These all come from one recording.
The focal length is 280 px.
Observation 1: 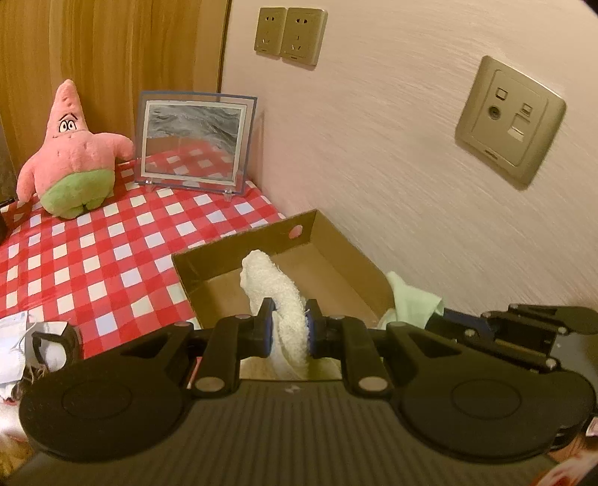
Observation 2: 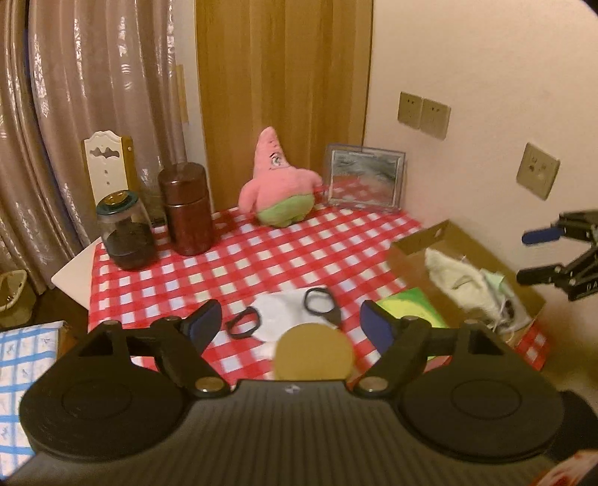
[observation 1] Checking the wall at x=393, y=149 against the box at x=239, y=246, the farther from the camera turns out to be the box.
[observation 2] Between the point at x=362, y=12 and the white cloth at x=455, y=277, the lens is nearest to the white cloth at x=455, y=277.
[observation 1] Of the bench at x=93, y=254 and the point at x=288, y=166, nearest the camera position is the bench at x=93, y=254.
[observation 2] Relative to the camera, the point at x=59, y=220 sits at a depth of 1.166 m.
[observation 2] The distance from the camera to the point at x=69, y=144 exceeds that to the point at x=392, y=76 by 0.383 m.
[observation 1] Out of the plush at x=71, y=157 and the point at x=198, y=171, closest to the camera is the plush at x=71, y=157.
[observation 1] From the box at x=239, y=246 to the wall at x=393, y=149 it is 0.217 m.
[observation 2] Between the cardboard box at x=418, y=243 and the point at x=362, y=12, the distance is 0.675 m.
